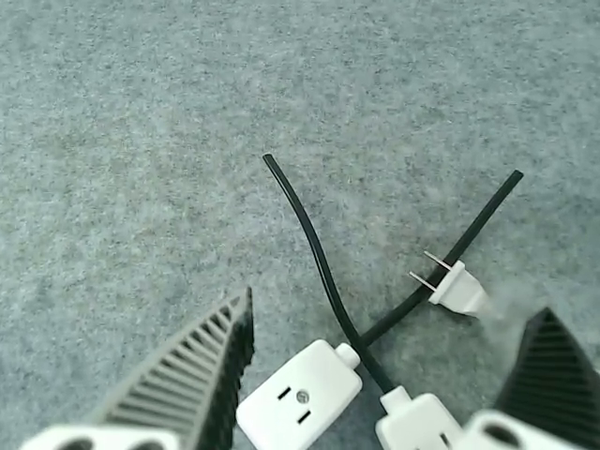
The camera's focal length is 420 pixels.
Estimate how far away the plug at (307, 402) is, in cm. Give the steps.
Actual size ≈ 3.0 cm
Edges: (278, 369), (328, 426)
Size in the image = sqrt((328 - 278)^2 + (426 - 369)^2) = 76 px
Depth = focal length * actual size / size in the image = 420 * 3.0 / 76 = 16.6 cm
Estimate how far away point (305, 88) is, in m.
0.277
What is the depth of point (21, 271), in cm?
22.7
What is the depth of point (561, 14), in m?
0.300
